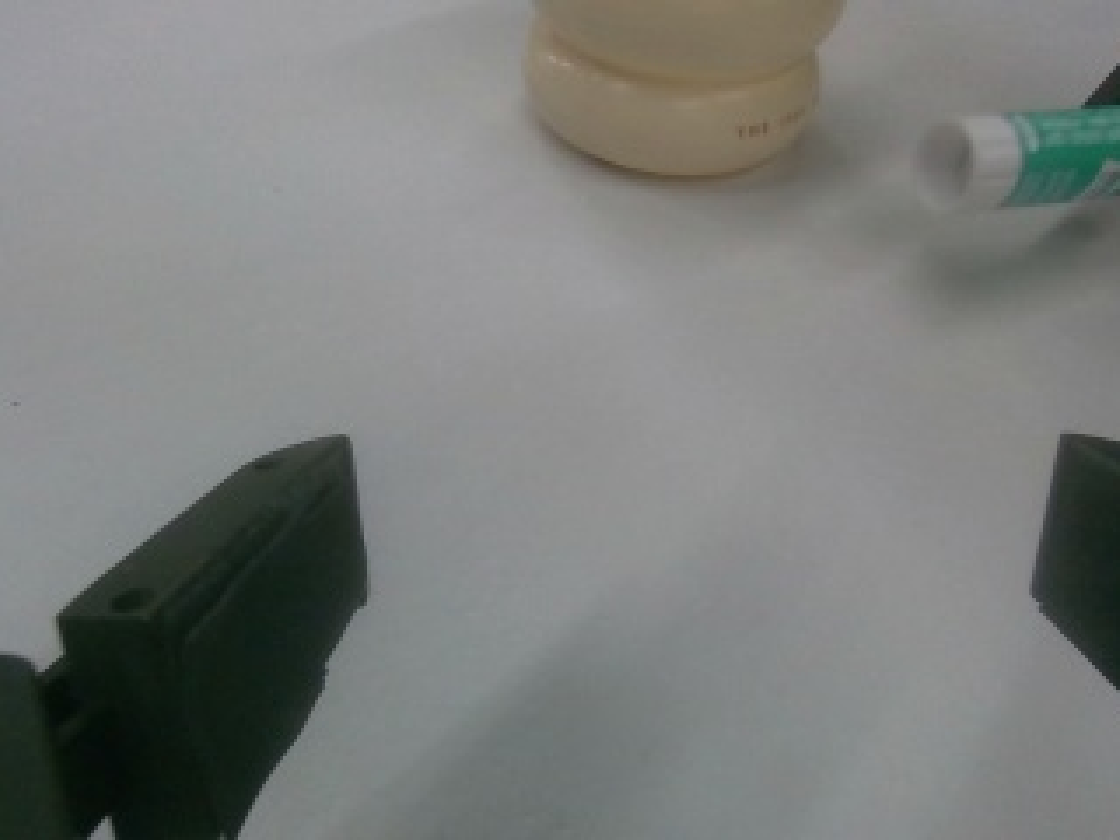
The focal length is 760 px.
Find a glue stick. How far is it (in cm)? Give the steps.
Position in the image: (1027, 159)
Endpoints: (1062, 113), (1068, 200)
Span in pixels = sqrt((1068 - 1062)^2 + (200 - 113)^2) = 87 px
Actual span ≈ 2.3 cm
Distance = focal length * actual span / span in pixels = 760 * 2.3 / 87 = 20.1 cm
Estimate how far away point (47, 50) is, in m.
0.270
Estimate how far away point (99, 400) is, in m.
0.173
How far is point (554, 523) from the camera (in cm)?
16.3
